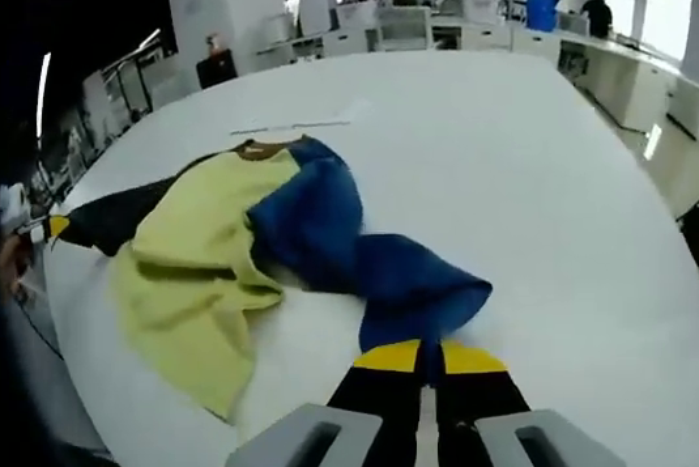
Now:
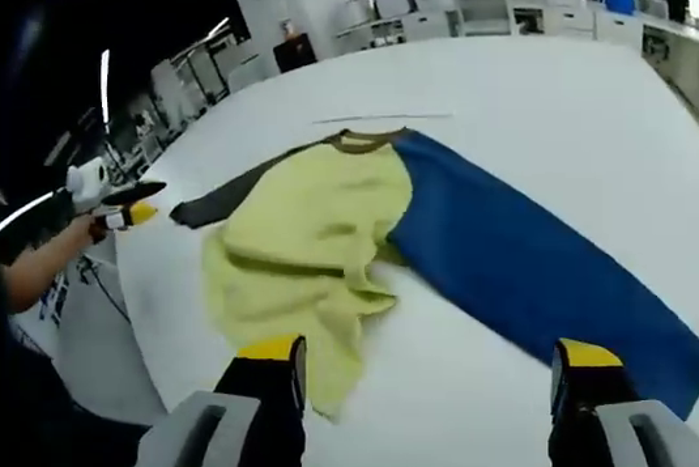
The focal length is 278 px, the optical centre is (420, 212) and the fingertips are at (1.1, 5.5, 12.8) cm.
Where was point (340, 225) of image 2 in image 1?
[233, 227]
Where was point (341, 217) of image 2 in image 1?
[235, 219]
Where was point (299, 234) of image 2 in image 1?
[197, 238]
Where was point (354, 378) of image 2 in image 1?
[247, 377]
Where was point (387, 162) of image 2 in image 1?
[282, 167]
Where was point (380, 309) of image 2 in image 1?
[267, 304]
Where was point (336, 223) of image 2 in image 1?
[230, 224]
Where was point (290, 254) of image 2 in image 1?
[188, 257]
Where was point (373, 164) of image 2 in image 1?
[269, 169]
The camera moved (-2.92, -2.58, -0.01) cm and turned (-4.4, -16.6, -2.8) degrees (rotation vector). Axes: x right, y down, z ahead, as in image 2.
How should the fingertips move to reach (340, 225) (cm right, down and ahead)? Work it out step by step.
Match in image 1: (233, 227)
Lens distortion: significant, but it mostly cancels in the depth
With the camera's turn undone = (233, 227) rotated by (4.4, 16.6, 2.8) degrees = (333, 199)
Disparity in y = 199 − 225 = -26 px
Pixels from centre = 199 − 212 = -13 px
Depth = (focal length × move down − pixels from centre × move ahead) / disparity = (278 × (-2.58) − (-13) × (-0.01)) / (-26) = (-717.24 − 0.13) / (-26) = -717.37 / (-26) = 27.6 cm
Right of the camera ≈ -8.2 cm
Down from the camera ≈ 1.3 cm
Offset = (right, down, depth) − fingertips = (-8.2, 1.3, 27.6) − (1.1, 5.5, 12.8) = (-9.3, -4.2, 14.8) cm
Between the fingers? no
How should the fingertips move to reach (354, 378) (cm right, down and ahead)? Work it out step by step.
Match in image 1: (247, 377)
Lens distortion: too large to triangulate
Depth ≈ 17.2 cm
Right of the camera ≈ -4.8 cm
Down from the camera ≈ 12.0 cm
Offset = (right, down, depth) − fingertips = (-4.8, 12.0, 17.2) − (1.1, 5.5, 12.8) = (-5.9, 6.5, 4.4) cm
Between the fingers? no
